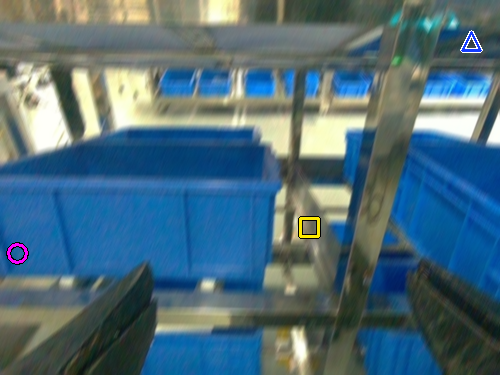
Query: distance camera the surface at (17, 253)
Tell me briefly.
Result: Roughly 0.496 m.
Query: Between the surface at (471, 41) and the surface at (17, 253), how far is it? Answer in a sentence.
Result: It comes to 0.743 m.
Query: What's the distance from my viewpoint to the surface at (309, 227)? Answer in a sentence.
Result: I'd say 0.762 m.
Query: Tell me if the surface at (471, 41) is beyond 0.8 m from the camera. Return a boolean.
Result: False
